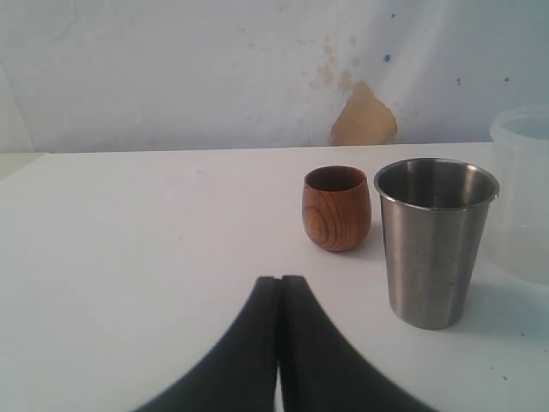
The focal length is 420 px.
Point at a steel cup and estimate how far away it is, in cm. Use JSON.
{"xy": [433, 241], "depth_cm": 30.4}
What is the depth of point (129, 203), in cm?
59.6
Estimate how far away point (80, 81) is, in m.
0.757
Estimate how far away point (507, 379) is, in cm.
30.5
